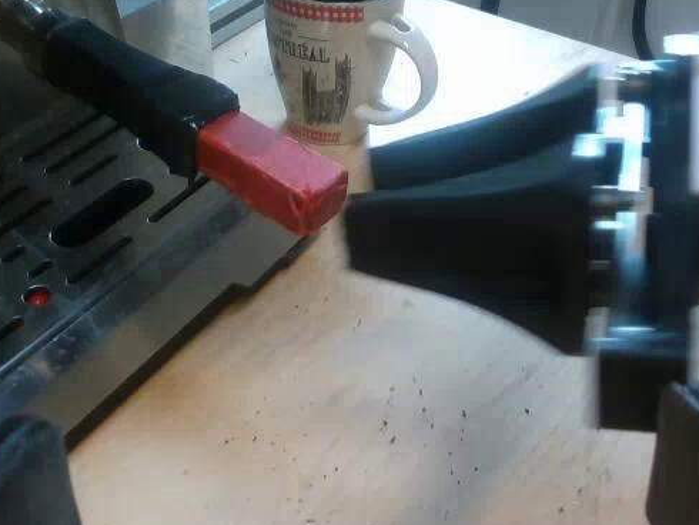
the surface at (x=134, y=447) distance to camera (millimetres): 358
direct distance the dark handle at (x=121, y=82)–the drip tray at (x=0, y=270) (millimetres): 115
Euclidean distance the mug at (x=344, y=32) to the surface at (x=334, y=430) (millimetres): 224
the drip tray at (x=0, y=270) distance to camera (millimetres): 361
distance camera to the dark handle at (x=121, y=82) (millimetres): 294
